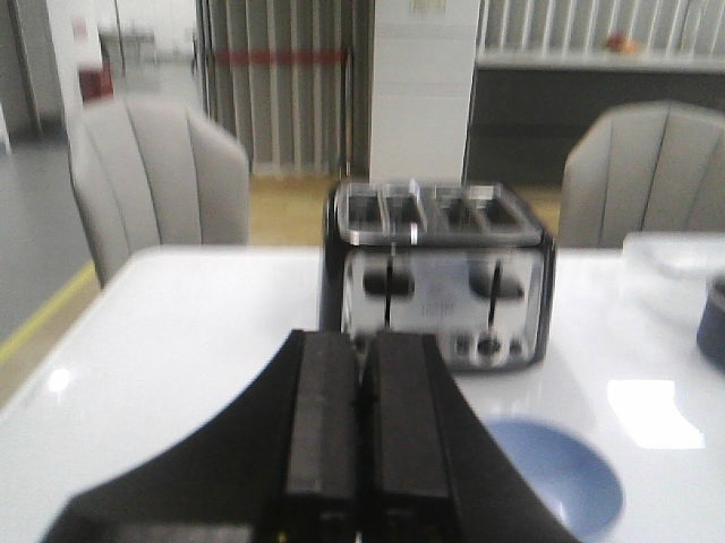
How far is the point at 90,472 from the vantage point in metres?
0.51

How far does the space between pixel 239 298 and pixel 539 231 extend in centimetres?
43.6

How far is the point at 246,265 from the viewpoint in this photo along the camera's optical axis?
0.92m

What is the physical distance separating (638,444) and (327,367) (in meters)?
0.56

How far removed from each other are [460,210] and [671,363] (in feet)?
1.03

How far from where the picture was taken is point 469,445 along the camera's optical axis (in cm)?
8.1

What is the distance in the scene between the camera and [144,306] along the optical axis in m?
0.78

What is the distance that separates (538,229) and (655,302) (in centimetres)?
33.1

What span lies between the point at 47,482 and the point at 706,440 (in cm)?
62.6

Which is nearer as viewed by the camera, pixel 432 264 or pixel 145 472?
pixel 145 472

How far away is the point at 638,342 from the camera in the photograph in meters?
0.72

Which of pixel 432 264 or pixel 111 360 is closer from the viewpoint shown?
pixel 432 264

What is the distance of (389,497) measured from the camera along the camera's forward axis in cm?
7.1

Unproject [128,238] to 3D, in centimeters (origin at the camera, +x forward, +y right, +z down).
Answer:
(154.3, -64.9, -2.3)

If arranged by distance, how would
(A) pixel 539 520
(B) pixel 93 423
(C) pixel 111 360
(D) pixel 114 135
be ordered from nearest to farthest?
(A) pixel 539 520
(B) pixel 93 423
(C) pixel 111 360
(D) pixel 114 135

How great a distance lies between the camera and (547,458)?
49.2 centimetres

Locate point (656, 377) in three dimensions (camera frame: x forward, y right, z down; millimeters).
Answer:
(655, 342, 153)

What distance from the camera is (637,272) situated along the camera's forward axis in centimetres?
84.6

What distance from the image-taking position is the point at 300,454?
3.05 inches

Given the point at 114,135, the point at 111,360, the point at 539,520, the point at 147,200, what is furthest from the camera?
the point at 147,200

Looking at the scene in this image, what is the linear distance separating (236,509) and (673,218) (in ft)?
6.34

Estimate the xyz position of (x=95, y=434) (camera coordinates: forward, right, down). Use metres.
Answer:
(0.551, -0.263, 0.186)

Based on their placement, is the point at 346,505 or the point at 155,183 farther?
the point at 155,183
